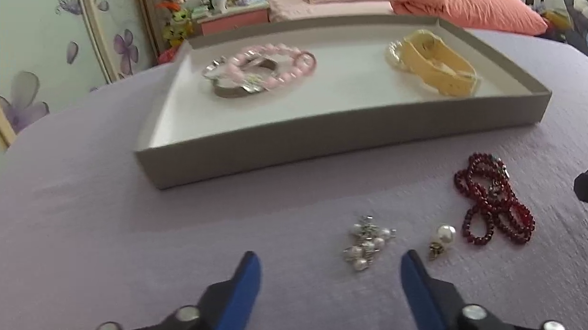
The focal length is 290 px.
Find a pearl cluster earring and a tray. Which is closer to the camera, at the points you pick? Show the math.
Pearl cluster earring: at (370, 239), depth ~ 14.2 cm
Tray: at (294, 132), depth ~ 16.4 cm
Depths: 14.2 < 16.4
Closer: pearl cluster earring
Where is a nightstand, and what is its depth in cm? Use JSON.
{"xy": [255, 13], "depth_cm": 155.0}
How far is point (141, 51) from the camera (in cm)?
143.6
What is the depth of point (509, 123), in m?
0.20
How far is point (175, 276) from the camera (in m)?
0.13
